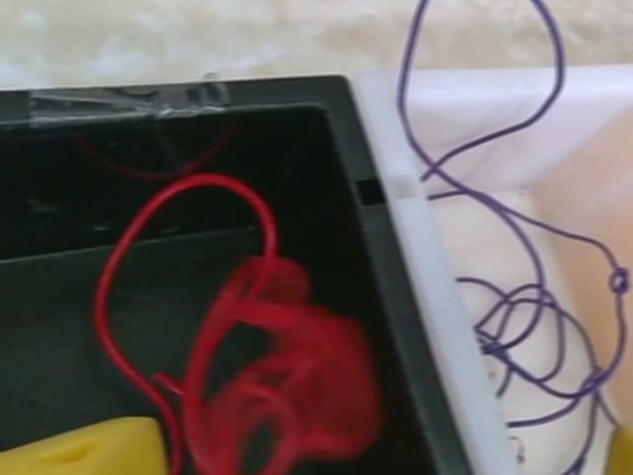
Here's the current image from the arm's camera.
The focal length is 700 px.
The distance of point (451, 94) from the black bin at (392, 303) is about 0.066 metres.
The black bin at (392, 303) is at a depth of 0.164 metres.
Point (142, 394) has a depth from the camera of 0.213 metres.
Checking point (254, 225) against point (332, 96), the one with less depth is point (332, 96).
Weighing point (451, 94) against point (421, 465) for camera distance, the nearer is point (421, 465).
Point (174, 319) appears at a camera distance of 0.223 metres.
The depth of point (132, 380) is 0.213 metres.
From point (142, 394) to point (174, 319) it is 0.024 metres.
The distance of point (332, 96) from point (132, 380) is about 0.103 metres.
